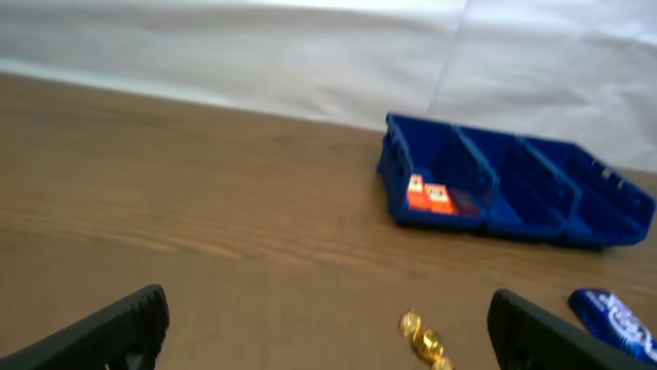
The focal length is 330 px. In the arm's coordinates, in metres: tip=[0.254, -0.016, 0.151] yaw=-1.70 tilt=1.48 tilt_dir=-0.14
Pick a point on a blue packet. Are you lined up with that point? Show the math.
Blue packet: at (603, 312)
Where the gripper would land, going straight down: below the image
Offset right in the image ≈ 0.270 m
Offset up in the image ≈ 0.144 m
Image right, in the arm's axes = (cos(yaw), sin(yaw)) = (cos(-1.70), sin(-1.70)) = (-0.129, -0.992)
Image up, in the arm's axes = (-sin(yaw), cos(yaw)) = (0.992, -0.129)
Move = offset right × image right + offset up × image up = 0.270 × (-0.129, -0.992) + 0.144 × (0.992, -0.129) = (0.108, -0.286) m
Goal = tip + move = (0.254, -0.016) + (0.108, -0.286) = (0.362, -0.302) m
Distance to move = √(0.108² + (-0.286)²) = 0.306 m
Lined up (within 0.02 m)? 0.306 ≥ 0.02, so no
